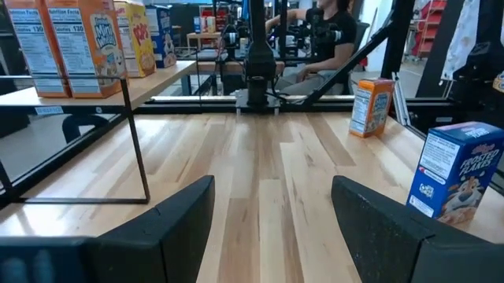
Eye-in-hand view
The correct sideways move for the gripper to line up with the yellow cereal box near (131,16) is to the left.
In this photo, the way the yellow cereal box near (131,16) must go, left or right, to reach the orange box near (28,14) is left.
